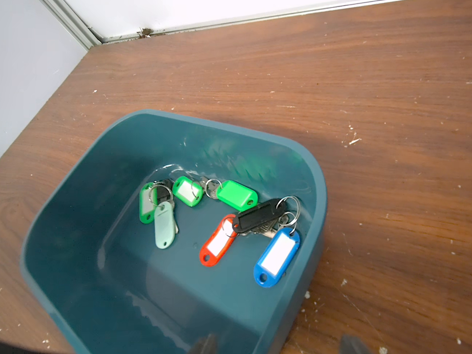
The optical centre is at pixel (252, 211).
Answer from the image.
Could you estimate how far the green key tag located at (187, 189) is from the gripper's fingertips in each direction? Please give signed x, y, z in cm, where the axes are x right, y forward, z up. -8.3, 16.2, 7.3
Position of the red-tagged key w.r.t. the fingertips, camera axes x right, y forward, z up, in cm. -4.5, 12.4, 2.2
